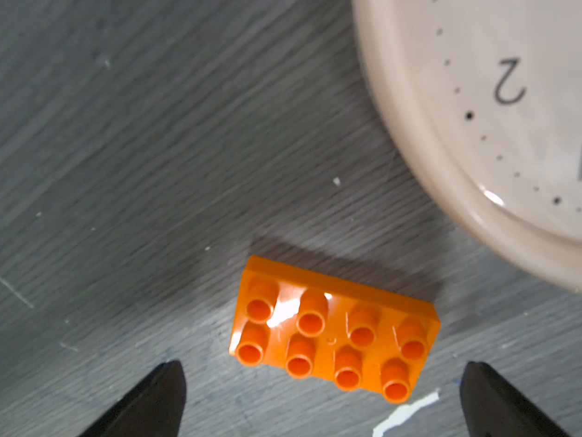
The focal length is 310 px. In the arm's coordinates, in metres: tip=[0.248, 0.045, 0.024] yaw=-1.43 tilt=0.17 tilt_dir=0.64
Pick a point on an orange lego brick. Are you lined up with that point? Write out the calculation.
Orange lego brick: pixel (315, 325)
Where the gripper would land: (336, 364)
Offset right in the picture ≈ -0.006 m
Offset up in the picture ≈ 0.013 m
Picture right, in the arm's axes = (cos(yaw), sin(yaw)) = (cos(-1.43), sin(-1.43)) = (0.140, -0.990)
Picture up, in the arm's axes = (-sin(yaw), cos(yaw)) = (0.990, 0.140)
Move = offset right × picture right + offset up × picture up = -0.006 × (0.140, -0.990) + 0.013 × (0.990, 0.140) = (0.012, 0.008) m
Goal = tip + move = (0.248, 0.045) + (0.012, 0.008) = (0.260, 0.053) m
Length of the move = √(0.012² + 0.008²) = 0.014 m
Lined up (within 0.02 m)? 0.014 < 0.02, so yes
